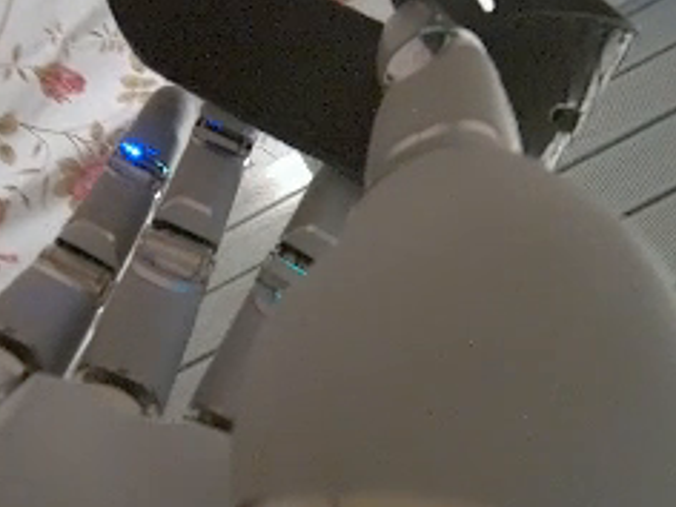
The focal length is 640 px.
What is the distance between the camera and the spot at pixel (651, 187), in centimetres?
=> 151.4 centimetres from the camera.
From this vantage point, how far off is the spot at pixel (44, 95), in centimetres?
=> Somewhere near 59.7 centimetres.
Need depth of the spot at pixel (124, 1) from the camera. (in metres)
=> 0.141 metres.
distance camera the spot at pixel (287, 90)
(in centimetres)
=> Its depth is about 14.4 centimetres.
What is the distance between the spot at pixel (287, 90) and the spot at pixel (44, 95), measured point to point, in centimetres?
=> Approximately 54.4 centimetres.
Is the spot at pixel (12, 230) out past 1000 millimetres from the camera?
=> Nope.
